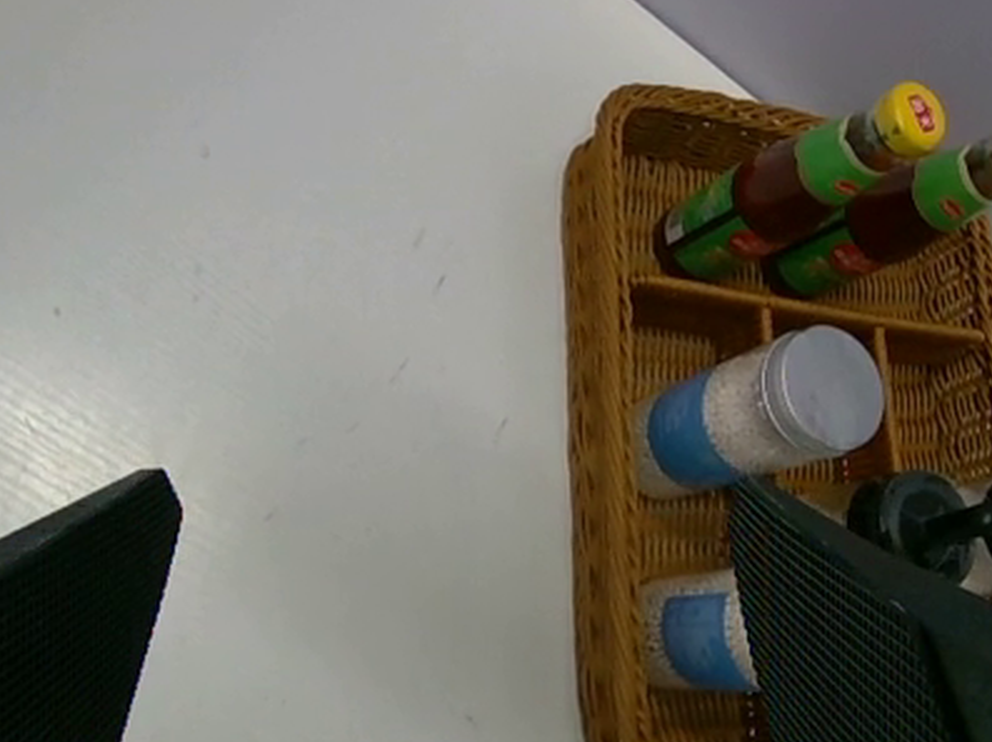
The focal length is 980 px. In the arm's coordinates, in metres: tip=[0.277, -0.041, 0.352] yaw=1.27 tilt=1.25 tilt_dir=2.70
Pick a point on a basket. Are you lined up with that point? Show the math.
Basket: pixel (583, 395)
Spot straight below the gripper: (192, 638)
Gap right in the picture: about 0.191 m
Gap up in the picture: about 0.135 m
Picture right, in the arm's axes = (cos(yaw), sin(yaw)) = (cos(1.27), sin(1.27)) = (0.296, 0.955)
Picture up, in the arm's axes = (-sin(yaw), cos(yaw)) = (-0.955, 0.296)
Move = gap right * picture right + gap up * picture up = 0.191 * (0.296, 0.955) + 0.135 * (-0.955, 0.296) = (-0.072, 0.222) m
New position = tip + move = (0.277, -0.041) + (-0.072, 0.222) = (0.205, 0.181) m
Length of the move = sqrt((-0.072)^2 + 0.222^2) = 0.233 m
Lined up (within 0.02 m)? 0.233 >= 0.02, so no
